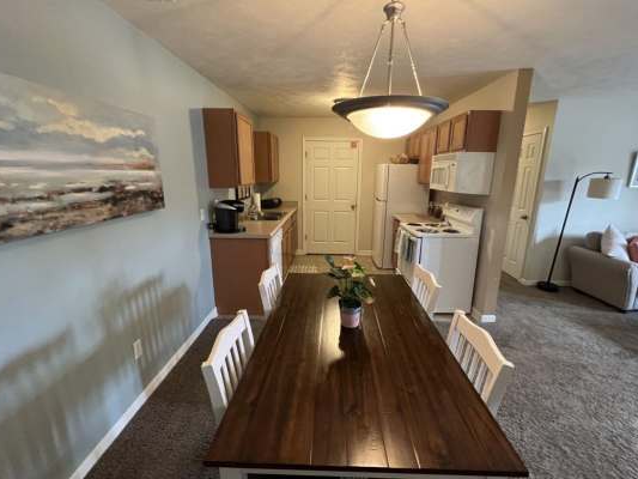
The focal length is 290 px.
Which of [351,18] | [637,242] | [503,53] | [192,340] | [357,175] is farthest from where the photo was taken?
[357,175]

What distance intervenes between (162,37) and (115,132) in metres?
0.88

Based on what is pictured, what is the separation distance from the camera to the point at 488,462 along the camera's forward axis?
79cm

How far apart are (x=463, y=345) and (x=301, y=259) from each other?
4.00m

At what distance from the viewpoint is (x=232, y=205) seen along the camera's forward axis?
3208 millimetres

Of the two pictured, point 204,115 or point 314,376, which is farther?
point 204,115

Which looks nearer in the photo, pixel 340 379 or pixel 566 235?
pixel 340 379

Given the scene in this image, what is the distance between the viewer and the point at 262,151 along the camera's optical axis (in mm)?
4342

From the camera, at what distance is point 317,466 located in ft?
2.60

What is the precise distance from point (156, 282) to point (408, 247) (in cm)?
242

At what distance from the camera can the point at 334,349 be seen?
1.33 meters

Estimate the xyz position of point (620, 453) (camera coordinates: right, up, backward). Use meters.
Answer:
(1.70, -1.20, -1.59)

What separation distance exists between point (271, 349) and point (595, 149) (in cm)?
476

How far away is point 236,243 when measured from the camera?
9.85 ft

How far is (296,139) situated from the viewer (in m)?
5.21

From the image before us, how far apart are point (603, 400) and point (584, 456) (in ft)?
2.12

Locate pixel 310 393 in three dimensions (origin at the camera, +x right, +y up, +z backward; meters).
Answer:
(-0.03, -0.55, -1.05)

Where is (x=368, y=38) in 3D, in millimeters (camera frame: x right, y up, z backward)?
(340, 1370, -2001)

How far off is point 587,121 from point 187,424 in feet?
17.3

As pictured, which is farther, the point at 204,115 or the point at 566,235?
the point at 566,235

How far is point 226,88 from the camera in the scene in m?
3.29

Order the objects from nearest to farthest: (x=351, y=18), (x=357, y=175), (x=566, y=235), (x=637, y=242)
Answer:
(x=351, y=18), (x=637, y=242), (x=566, y=235), (x=357, y=175)

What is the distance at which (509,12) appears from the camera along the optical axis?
1602 mm
